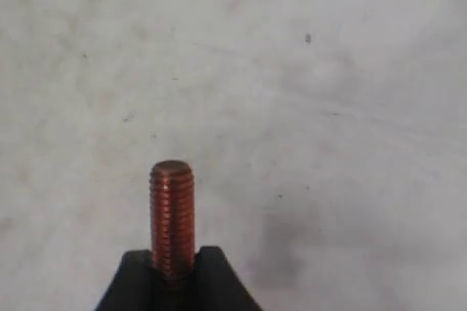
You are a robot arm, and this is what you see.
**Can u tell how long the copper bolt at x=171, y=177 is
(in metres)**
0.026 metres

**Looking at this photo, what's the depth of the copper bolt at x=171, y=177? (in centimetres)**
9.6 centimetres

